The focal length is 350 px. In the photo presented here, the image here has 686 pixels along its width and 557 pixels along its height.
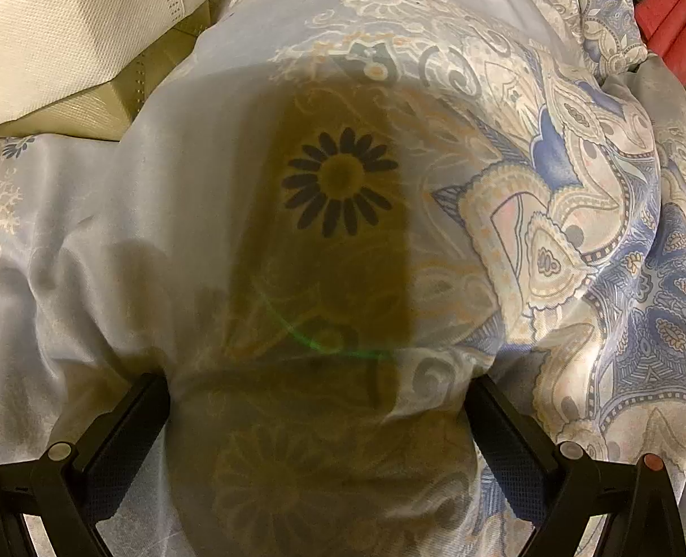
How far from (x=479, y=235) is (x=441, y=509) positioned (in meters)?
0.08

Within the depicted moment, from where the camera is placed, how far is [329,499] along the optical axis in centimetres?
7.4

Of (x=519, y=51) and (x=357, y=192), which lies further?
(x=519, y=51)

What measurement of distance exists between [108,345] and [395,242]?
8.9 cm

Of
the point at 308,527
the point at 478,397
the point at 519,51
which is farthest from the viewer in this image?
the point at 519,51

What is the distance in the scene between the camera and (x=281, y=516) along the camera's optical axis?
0.235ft

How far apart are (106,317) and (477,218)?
11.3 cm

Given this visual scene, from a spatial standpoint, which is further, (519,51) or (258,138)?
(519,51)

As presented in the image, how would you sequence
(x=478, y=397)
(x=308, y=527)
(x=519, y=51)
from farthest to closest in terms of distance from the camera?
(x=519, y=51) > (x=478, y=397) > (x=308, y=527)

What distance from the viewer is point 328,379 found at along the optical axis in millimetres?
82

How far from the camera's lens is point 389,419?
8.1 centimetres

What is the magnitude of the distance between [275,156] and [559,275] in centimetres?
10.9

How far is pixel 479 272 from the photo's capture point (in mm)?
92

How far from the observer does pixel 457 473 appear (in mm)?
82

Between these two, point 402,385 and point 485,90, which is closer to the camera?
point 402,385

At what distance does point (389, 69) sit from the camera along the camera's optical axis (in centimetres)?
9.4

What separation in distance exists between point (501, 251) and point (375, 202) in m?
0.04

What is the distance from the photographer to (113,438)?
0.209 ft

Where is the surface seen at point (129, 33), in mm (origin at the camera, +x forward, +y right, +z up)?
(84, -75, 90)

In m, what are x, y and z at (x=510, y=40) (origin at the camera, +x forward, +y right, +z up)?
(0.117, 0.078, 0.107)

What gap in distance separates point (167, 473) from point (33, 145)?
0.16m

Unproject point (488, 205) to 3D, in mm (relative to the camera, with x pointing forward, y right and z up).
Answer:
(97, 44, 22)

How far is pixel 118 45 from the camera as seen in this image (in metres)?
0.08
